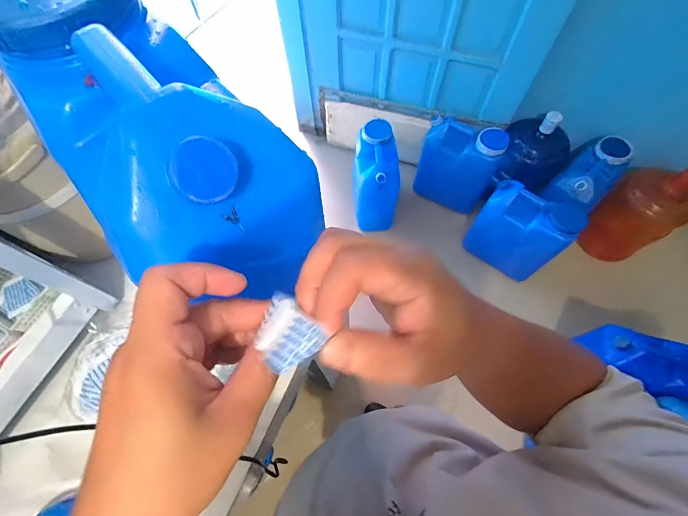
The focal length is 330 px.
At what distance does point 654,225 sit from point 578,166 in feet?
1.116

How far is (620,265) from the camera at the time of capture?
1529 mm

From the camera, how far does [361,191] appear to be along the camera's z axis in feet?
4.712

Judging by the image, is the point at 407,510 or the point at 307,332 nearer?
the point at 307,332

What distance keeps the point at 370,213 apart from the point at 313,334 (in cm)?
131.2

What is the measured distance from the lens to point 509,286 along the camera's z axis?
66.12 inches

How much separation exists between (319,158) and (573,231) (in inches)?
53.99

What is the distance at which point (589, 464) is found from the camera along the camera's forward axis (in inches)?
8.92

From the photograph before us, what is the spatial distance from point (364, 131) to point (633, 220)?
109.0cm

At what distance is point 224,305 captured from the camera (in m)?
0.190

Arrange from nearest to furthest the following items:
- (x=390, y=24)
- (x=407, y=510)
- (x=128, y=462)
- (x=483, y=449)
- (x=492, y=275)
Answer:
(x=128, y=462) → (x=407, y=510) → (x=483, y=449) → (x=390, y=24) → (x=492, y=275)

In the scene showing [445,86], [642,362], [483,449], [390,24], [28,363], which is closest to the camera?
[483,449]

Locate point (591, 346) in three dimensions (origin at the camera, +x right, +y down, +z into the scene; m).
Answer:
(0.755, 0.272, 1.026)

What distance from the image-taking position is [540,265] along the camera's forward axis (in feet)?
4.250

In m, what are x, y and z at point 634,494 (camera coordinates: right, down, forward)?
(0.177, 0.145, 0.202)

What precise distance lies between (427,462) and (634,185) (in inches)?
55.16

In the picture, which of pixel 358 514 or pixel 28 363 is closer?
pixel 358 514

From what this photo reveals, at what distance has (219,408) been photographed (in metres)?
0.165

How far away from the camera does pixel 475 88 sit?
1.364 metres

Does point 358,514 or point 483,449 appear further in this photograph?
point 483,449

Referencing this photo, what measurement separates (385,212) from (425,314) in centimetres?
123.5

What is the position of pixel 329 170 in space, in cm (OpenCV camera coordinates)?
(-9.2, -52.7, 201.9)

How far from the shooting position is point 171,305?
158 mm
